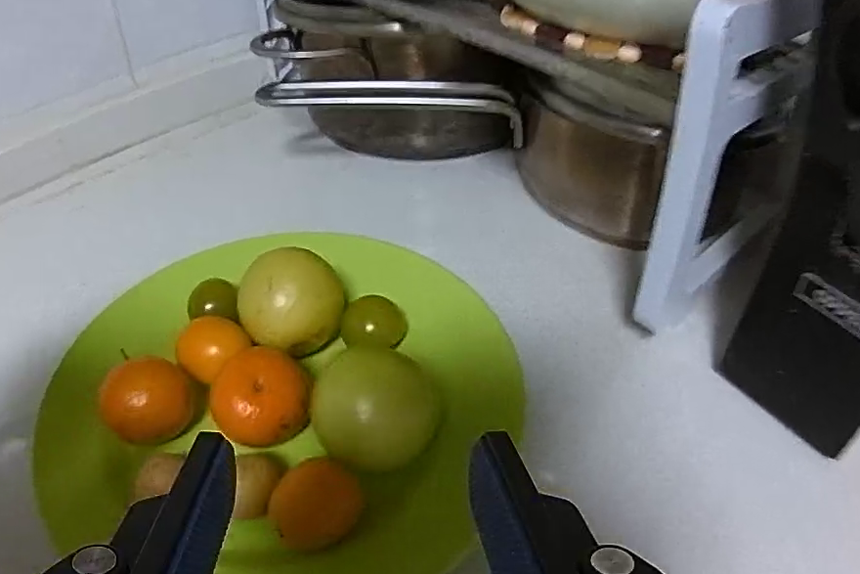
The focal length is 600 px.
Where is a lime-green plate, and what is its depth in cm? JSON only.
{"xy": [410, 540], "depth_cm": 20.0}
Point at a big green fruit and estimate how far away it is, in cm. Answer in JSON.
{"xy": [291, 292], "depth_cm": 26.2}
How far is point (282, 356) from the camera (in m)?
0.242
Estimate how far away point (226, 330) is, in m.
0.266
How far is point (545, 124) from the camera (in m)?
0.321
